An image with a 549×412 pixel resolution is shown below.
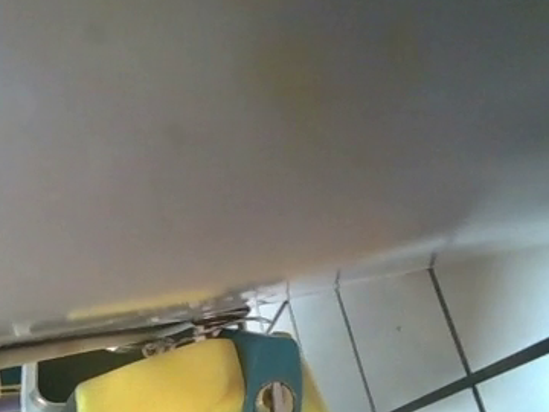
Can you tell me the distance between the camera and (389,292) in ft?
0.839

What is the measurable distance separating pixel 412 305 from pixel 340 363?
0.106 meters

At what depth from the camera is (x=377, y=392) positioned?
0.283m

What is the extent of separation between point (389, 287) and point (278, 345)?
0.495ft

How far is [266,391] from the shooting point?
10.7 cm

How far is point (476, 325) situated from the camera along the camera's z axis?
0.194m

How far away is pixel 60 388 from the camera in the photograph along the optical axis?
0.594 ft

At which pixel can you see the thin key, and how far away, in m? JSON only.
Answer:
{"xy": [281, 411], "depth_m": 0.106}

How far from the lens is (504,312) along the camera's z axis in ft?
0.590

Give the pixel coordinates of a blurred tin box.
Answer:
(255, 77)

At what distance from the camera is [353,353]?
0.309 metres

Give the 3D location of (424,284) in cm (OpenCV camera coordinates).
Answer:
(5.7, 3.0, 22.5)

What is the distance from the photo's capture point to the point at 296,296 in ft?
1.305

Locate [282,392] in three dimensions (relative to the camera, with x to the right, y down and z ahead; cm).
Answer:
(0.2, 3.4, 10.7)

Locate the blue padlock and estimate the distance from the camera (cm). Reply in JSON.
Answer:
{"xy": [266, 368], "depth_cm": 10.8}
